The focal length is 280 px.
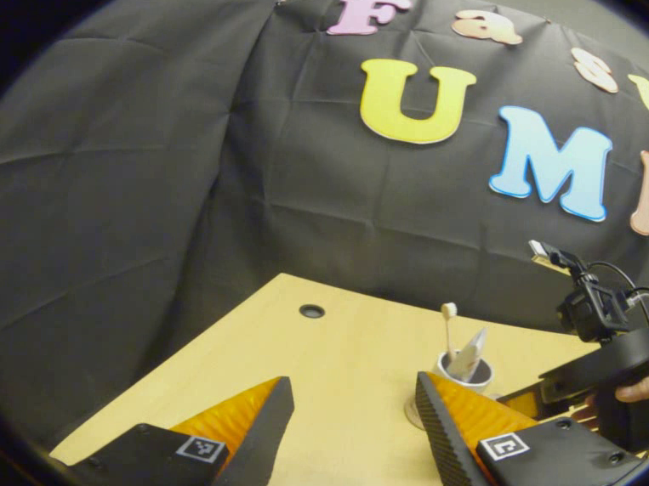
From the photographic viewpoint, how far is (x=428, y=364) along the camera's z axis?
455 mm

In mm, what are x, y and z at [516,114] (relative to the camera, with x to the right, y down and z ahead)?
(565, -469, 590)

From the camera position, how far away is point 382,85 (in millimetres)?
705

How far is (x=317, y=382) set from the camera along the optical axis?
374mm

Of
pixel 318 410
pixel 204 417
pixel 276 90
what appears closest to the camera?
pixel 204 417

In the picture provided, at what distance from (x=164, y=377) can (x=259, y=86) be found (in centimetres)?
99.5

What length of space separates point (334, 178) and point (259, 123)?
356mm

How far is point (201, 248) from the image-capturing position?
954 millimetres

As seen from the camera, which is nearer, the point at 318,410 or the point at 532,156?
the point at 318,410

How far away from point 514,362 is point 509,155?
649 mm

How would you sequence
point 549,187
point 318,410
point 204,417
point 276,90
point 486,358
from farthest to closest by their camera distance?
point 276,90
point 549,187
point 486,358
point 318,410
point 204,417

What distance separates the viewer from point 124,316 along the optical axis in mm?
640

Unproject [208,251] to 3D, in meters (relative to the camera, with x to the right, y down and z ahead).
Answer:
(-0.443, 0.032, 0.975)

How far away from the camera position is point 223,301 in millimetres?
1006

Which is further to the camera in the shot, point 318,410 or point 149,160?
point 149,160

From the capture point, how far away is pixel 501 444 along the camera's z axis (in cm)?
5.0

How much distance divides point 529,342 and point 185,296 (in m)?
1.143

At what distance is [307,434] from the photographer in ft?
0.865

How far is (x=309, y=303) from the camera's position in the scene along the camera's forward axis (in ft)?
2.109

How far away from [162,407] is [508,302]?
3.022 ft

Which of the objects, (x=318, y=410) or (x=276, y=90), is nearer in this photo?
(x=318, y=410)

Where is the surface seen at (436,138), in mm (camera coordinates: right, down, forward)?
(319, -358, 698)

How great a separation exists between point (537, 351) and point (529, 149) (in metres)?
0.665
